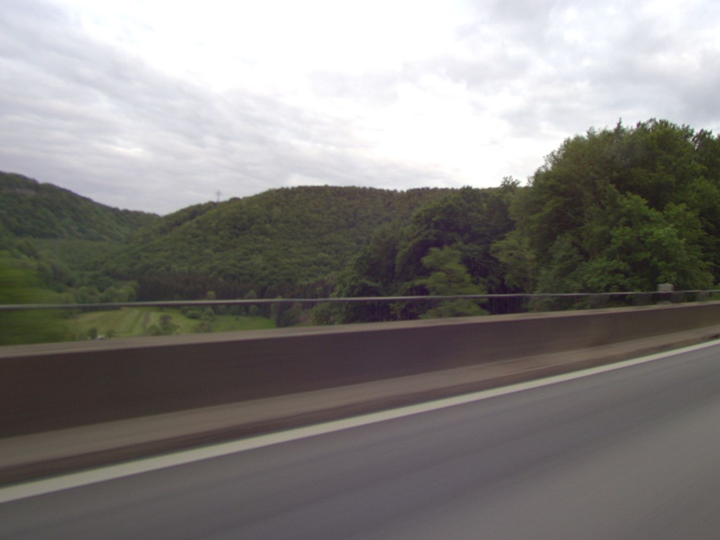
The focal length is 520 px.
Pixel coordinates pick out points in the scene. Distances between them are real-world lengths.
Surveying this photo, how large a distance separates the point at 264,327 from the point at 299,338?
2.04ft

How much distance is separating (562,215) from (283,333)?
64.6 metres

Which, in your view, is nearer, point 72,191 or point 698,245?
point 72,191

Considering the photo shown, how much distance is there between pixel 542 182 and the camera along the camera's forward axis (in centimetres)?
6738

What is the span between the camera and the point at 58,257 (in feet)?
5.14

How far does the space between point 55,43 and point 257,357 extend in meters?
4.65

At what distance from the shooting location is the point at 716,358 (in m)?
10.00

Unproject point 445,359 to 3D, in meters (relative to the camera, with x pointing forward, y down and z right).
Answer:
(7.89, 1.32, 1.32)

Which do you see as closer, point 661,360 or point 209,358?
point 209,358

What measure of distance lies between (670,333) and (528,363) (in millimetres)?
7277

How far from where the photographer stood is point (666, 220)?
166 ft

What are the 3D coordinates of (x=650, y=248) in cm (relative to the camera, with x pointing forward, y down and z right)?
(5780, -237, 3359)

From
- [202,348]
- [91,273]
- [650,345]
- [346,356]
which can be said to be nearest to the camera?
[91,273]

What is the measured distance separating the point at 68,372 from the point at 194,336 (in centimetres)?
127

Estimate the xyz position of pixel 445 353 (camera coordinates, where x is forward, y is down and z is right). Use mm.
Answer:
(7903, 1237, 1318)

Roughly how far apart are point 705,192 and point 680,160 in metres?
8.04

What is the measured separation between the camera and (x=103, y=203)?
1.60 meters

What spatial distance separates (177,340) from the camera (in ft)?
18.6

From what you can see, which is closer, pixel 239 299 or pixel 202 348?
pixel 202 348

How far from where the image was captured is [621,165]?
61.2 metres

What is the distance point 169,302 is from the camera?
18.7 ft

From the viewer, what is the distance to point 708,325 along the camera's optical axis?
15332 millimetres

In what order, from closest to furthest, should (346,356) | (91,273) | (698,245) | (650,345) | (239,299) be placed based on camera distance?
(91,273) → (239,299) → (346,356) → (650,345) → (698,245)
